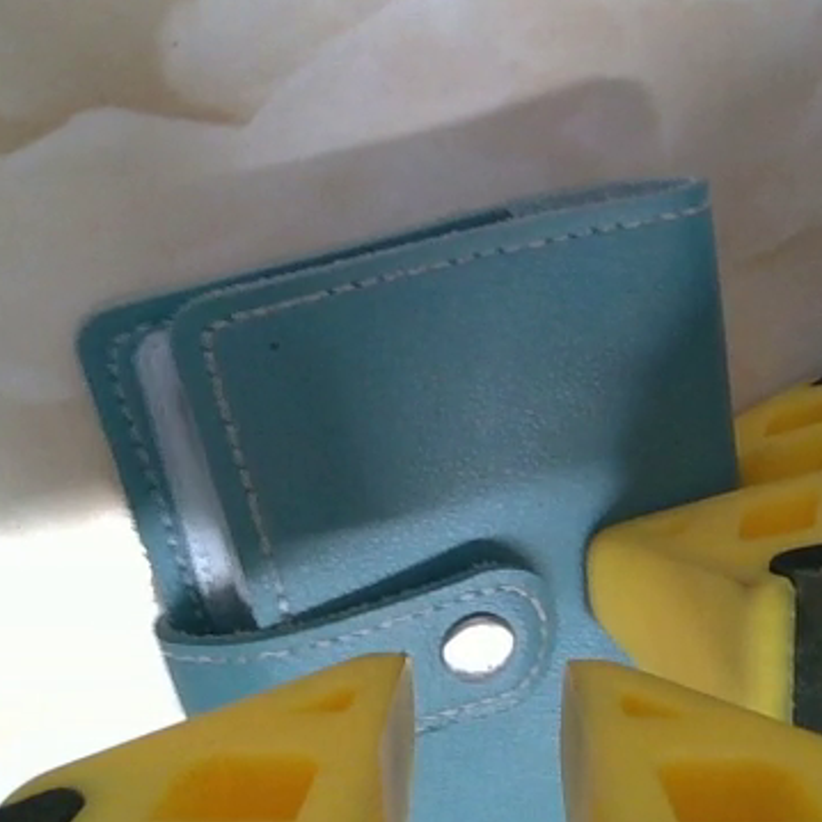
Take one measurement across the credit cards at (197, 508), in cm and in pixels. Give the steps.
Actual size ≈ 3.7 cm
Opposite edges: (144, 337), (229, 612)
Apparent size = √((229 - 144)² + (612 - 337)²) = 288 px
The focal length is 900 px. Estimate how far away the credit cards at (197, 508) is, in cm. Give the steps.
Depth = focal length · actual size / apparent size = 900 · 3.7 / 288 = 11.6 cm
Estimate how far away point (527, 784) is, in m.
0.13
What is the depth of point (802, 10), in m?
0.13
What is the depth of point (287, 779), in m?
0.07
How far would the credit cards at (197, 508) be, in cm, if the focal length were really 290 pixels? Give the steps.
Depth = focal length · actual size / apparent size = 290 · 3.7 / 288 = 3.7 cm
